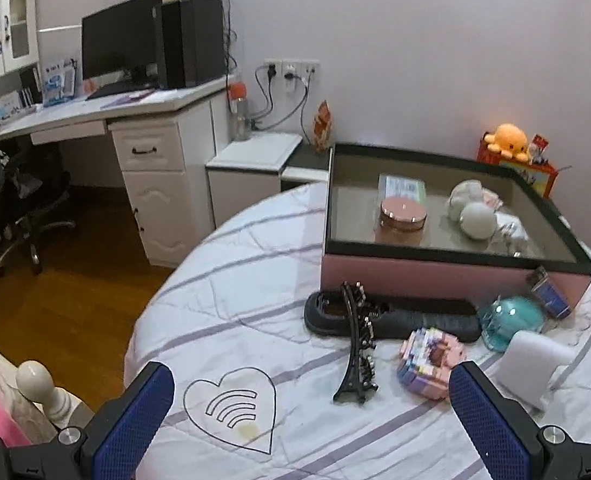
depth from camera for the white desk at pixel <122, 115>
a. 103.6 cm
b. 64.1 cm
a
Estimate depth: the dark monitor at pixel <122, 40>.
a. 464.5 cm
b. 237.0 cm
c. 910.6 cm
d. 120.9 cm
d
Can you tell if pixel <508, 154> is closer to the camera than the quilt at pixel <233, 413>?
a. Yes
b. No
b
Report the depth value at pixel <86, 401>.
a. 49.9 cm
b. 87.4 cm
b
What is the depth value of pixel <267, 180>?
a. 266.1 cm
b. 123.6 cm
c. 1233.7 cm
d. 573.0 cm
b
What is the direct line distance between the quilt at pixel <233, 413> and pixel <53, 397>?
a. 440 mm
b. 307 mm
a
